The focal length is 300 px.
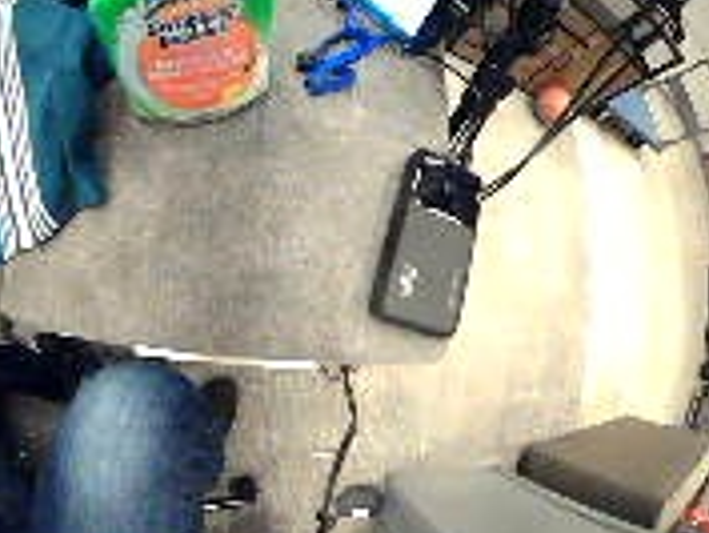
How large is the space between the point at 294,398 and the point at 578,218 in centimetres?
135.6

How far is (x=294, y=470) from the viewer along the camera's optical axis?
69.5cm

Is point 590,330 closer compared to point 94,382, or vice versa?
point 94,382

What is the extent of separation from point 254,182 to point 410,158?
0.425 ft

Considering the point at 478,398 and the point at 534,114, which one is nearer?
the point at 478,398

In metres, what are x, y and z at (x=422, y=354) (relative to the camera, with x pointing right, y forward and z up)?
(0.055, 0.235, -0.071)

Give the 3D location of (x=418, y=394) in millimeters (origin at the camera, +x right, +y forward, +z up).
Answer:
(196, 861, -388)

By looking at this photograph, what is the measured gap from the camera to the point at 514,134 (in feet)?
3.811

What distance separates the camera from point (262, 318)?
0.678ft

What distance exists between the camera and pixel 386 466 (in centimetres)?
79.8

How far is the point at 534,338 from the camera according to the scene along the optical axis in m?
0.999

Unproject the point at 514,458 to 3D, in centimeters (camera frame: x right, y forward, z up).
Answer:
(59.8, 90.6, -70.4)

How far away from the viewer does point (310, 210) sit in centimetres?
22.9

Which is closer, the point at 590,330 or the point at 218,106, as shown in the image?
the point at 218,106

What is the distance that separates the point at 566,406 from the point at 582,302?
17.37 inches

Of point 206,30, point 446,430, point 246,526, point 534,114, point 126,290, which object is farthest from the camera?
point 534,114

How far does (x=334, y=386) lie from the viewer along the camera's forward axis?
2.496ft

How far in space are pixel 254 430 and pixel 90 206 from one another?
702 mm

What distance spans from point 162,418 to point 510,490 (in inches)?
36.26

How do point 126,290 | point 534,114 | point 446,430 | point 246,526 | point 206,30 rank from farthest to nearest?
point 534,114, point 446,430, point 246,526, point 126,290, point 206,30

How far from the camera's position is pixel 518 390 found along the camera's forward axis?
94.9cm

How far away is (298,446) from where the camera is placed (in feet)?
2.331

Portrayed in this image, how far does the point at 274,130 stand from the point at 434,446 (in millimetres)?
970
